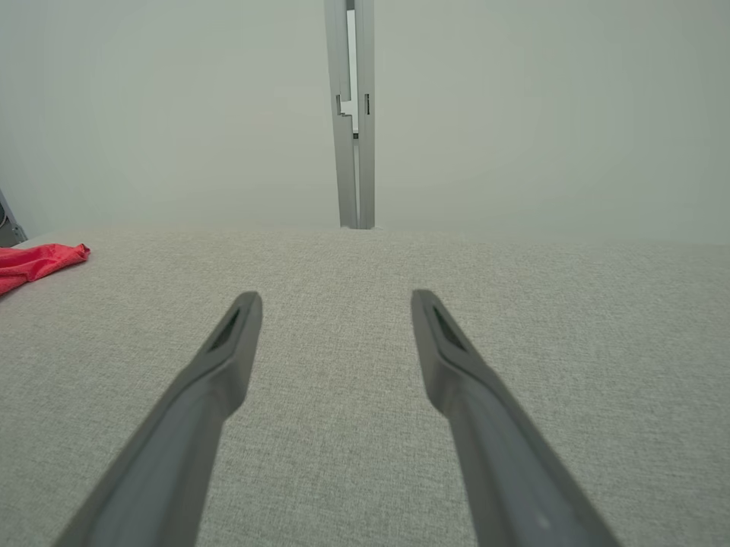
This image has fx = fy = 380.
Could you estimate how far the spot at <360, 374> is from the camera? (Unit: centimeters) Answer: 26.3cm
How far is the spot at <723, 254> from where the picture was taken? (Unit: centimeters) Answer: 42.9cm
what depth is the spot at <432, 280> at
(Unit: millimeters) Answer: 365mm
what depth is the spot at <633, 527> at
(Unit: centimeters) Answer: 18.6cm
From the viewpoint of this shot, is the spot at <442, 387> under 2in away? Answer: no
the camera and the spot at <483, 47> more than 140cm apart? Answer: no
